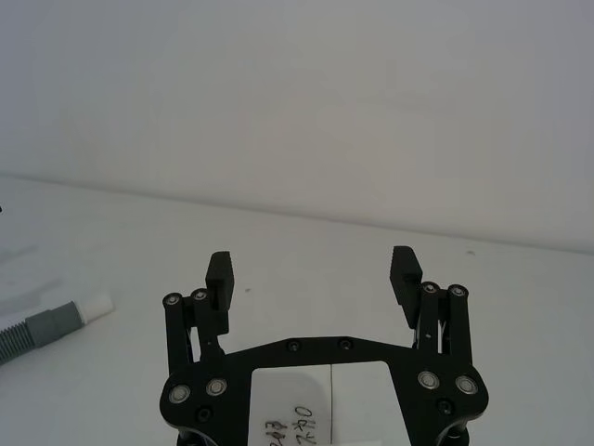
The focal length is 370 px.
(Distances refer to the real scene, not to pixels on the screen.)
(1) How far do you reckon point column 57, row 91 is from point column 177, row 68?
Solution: About 17.5 centimeters
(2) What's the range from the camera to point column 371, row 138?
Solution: About 44.2 centimeters
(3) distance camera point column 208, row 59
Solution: About 42.4 centimeters
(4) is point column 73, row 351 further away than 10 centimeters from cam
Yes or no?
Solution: Yes
